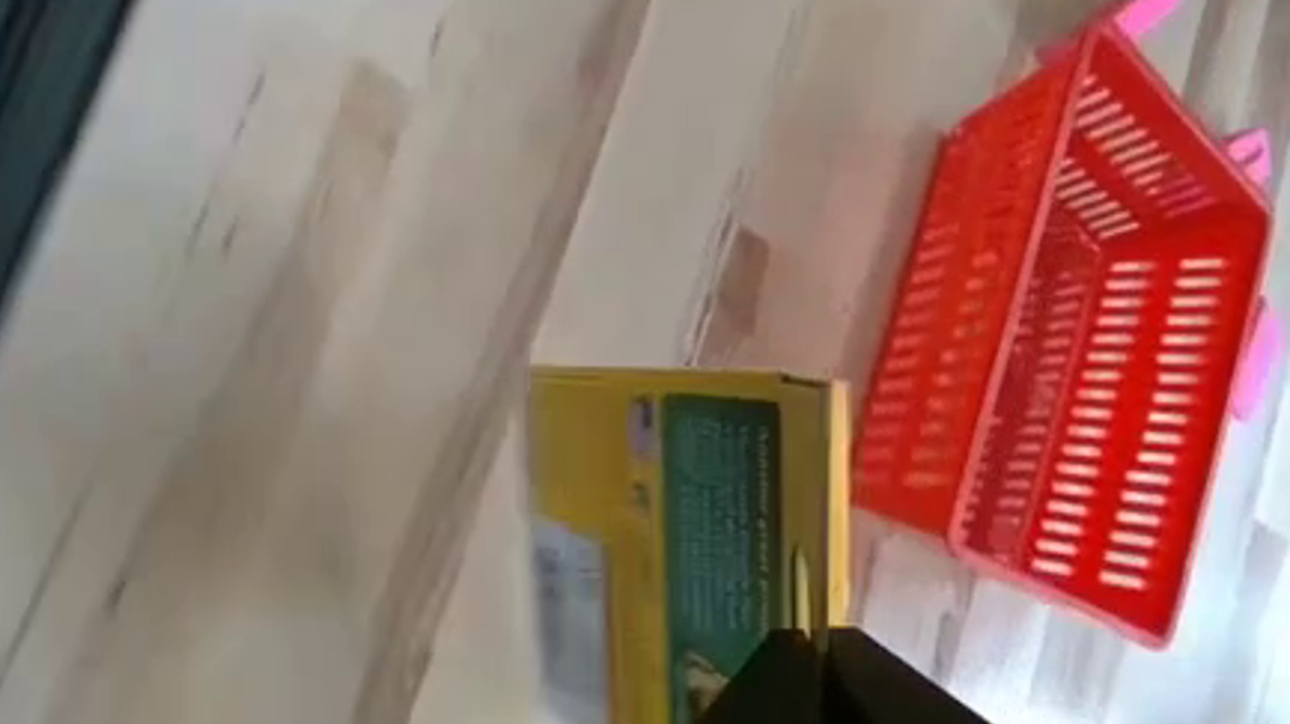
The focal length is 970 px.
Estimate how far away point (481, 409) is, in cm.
22.4
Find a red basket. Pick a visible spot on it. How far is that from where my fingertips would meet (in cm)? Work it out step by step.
Where the fingertips would meet: at (833, 667), depth ≈ 10.9 cm
Red basket: at (1050, 394), depth ≈ 33.5 cm
Forward = object depth − fingertip depth = 33.5 − 10.9 = 22.6 cm
Right of the fingertips ≈ 9.7 cm
Down from the fingertips ≈ -5.6 cm
Straight-line distance = √(forward² + right² + down²) = √(22.6² + 9.7² + (-5.6)²) = 25.2 cm
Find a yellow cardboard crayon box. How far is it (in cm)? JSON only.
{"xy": [683, 457], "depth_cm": 13.6}
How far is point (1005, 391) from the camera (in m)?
0.330
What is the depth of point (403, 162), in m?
0.211
